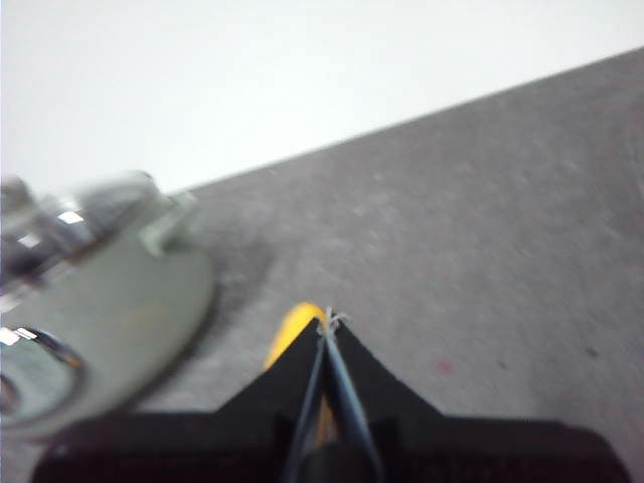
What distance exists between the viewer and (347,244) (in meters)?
0.49

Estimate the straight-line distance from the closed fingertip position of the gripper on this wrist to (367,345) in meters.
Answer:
0.23

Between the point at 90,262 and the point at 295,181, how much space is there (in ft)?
1.31

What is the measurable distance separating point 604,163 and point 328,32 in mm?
432

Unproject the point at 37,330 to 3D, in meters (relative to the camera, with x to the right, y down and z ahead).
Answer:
(-0.211, 0.066, 0.329)

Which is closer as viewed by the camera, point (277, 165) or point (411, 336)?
point (411, 336)

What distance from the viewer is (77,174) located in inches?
35.52

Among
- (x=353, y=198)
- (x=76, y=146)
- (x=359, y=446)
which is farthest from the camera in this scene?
(x=76, y=146)

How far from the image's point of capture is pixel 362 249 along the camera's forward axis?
469 millimetres

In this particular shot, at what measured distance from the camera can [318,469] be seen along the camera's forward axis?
0.08 meters

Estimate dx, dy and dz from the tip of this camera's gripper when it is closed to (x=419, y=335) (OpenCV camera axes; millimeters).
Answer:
(65, 42, 214)

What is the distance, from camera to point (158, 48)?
732 millimetres

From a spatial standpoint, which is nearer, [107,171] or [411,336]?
[411,336]

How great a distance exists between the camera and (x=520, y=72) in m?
0.67

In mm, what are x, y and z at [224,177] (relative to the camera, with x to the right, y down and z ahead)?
(-200, -119, 864)

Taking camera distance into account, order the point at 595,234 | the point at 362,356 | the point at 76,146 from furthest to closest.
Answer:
the point at 76,146, the point at 595,234, the point at 362,356

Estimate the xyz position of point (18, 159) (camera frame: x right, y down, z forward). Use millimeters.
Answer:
(-615, -159, 899)

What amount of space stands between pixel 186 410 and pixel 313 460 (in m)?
0.32

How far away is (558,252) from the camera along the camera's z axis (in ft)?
1.17

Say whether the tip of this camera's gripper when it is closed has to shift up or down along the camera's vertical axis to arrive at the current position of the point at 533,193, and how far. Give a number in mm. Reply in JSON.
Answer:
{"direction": "up", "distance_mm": 74}

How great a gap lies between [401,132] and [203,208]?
34.9 cm

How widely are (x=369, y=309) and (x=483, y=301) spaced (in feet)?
0.30

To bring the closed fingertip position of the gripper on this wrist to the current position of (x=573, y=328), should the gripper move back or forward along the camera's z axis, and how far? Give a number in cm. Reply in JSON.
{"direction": "forward", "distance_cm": 16.9}

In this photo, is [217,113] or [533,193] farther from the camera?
[217,113]

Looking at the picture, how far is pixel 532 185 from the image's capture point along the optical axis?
0.45 m

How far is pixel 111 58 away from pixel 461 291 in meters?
0.70

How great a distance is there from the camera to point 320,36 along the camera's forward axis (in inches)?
27.03
